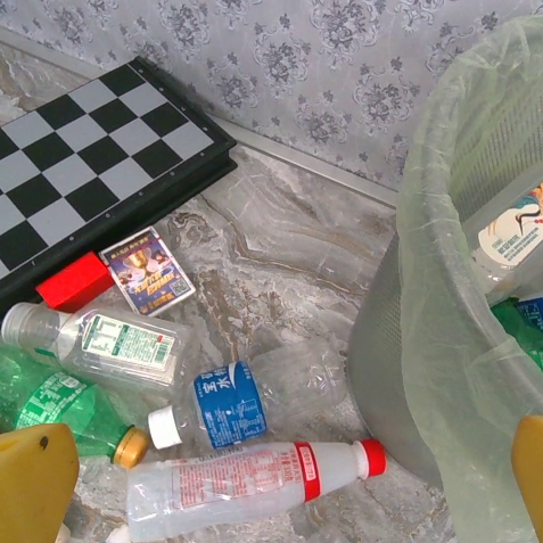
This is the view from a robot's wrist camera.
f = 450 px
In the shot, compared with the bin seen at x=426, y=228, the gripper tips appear lower.
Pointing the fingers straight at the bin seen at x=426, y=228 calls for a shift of 5 centimetres right and 1 centimetre up.
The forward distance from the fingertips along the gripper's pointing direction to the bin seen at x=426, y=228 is 10 centimetres.
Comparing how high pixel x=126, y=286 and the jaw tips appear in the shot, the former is higher.
